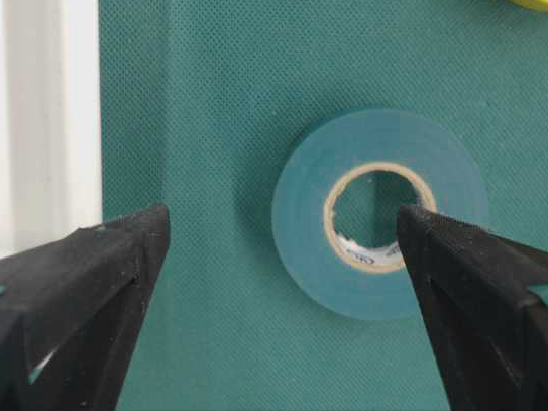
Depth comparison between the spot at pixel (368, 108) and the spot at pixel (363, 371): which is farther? The spot at pixel (363, 371).
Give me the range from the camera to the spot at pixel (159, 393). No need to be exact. 9 in.
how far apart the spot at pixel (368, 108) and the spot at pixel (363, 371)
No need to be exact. 4 in.
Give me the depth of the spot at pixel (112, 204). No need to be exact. 9 in.
